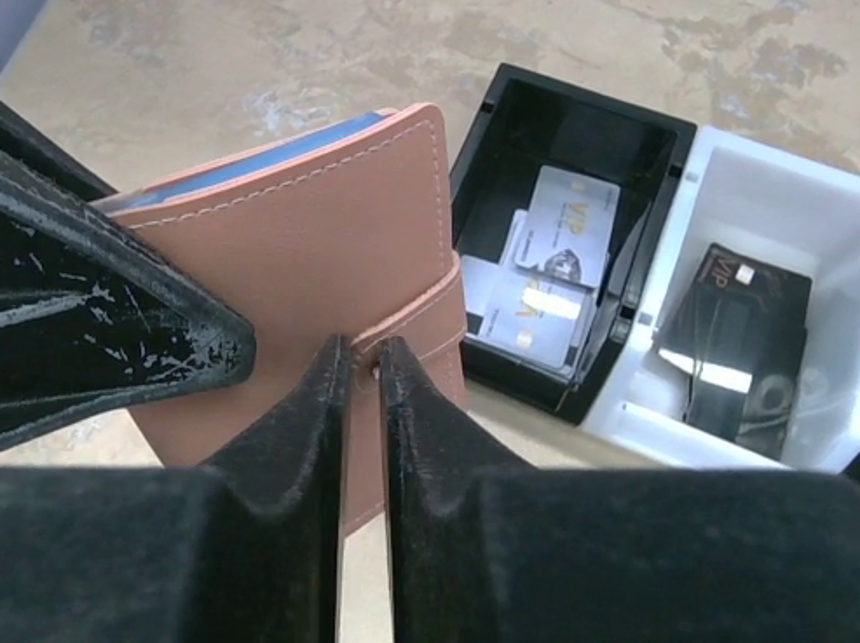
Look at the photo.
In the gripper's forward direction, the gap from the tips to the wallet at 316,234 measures 0.7 cm.
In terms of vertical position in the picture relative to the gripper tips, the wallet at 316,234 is further up.
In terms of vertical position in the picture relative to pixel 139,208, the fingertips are further down.
